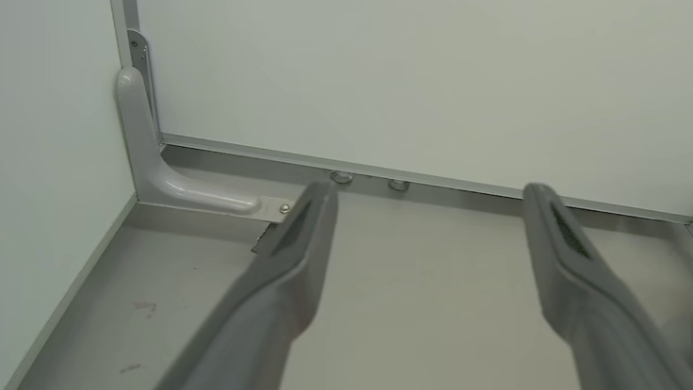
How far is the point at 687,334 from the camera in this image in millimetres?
656

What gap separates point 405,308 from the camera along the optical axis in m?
0.651

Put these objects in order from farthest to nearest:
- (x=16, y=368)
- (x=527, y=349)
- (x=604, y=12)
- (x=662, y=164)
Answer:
1. (x=662, y=164)
2. (x=527, y=349)
3. (x=604, y=12)
4. (x=16, y=368)

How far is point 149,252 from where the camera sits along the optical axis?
0.678m

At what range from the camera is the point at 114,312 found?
605 millimetres

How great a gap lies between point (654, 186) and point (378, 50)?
1.767ft

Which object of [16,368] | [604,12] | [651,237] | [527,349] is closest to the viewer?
[16,368]

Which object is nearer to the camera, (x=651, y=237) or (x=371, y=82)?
(x=371, y=82)

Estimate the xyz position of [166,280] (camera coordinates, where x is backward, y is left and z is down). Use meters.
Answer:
(-0.646, 0.234, 0.112)

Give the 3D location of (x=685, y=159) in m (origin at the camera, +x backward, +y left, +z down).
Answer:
(-0.685, -0.567, -0.058)

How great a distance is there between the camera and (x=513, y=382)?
57.9 centimetres

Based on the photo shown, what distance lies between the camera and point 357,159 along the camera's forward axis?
74.1 centimetres

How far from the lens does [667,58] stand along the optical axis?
580 millimetres

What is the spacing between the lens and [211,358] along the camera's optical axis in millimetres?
69

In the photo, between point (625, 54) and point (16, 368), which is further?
point (625, 54)

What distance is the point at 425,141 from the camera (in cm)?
70.8

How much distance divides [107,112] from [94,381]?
29.2 centimetres

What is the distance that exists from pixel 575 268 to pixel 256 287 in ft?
0.180

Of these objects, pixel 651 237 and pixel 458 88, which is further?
pixel 651 237

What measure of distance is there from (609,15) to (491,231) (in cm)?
39.4

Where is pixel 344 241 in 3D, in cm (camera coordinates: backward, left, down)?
(-72.9, 0.1, 7.2)

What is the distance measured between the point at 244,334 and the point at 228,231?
0.665 m

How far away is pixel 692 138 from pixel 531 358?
443mm
